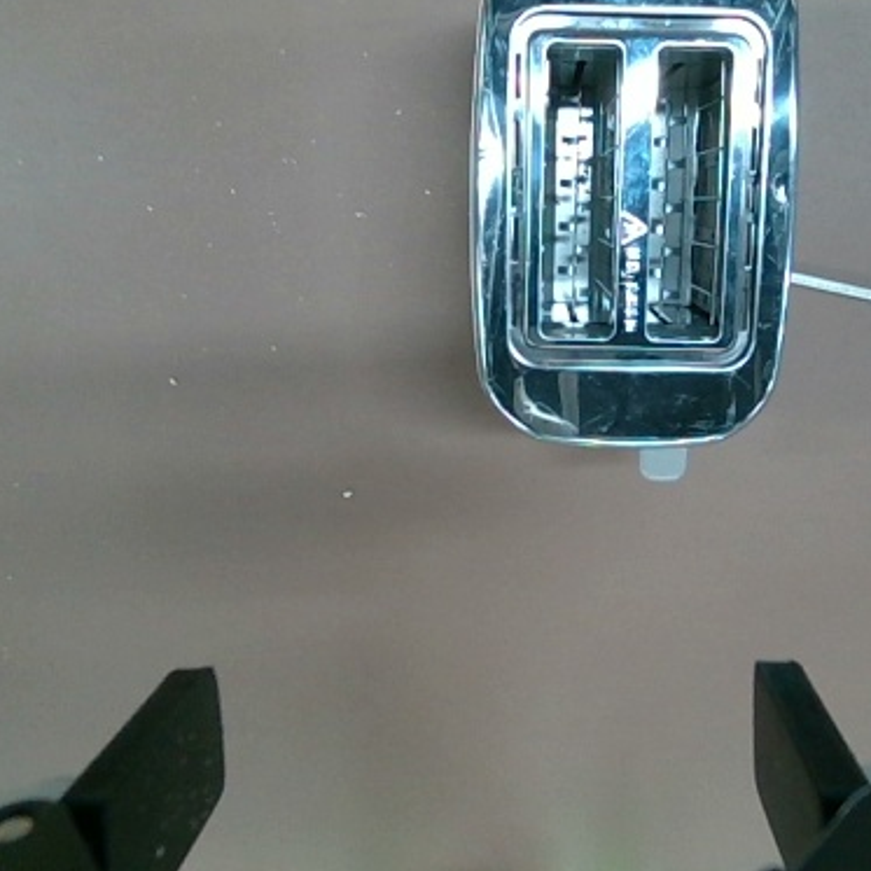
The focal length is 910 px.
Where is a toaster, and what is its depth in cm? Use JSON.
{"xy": [636, 185], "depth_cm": 43.0}
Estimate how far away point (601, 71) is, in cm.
46.9
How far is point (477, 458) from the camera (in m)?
0.632
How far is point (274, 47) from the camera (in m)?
0.589
